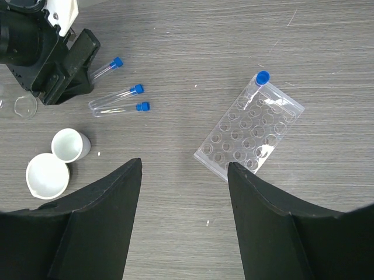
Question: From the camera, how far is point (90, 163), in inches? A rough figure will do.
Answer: Close to 13 inches.

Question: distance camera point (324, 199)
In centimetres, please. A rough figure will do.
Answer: The camera is 30 centimetres from point (324, 199).

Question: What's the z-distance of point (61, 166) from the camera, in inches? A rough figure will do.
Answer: Looks like 13 inches.

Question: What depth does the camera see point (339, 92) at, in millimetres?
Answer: Approximately 310 millimetres.

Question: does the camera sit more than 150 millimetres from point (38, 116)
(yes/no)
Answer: Yes

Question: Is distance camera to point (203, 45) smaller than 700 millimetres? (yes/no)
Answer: Yes

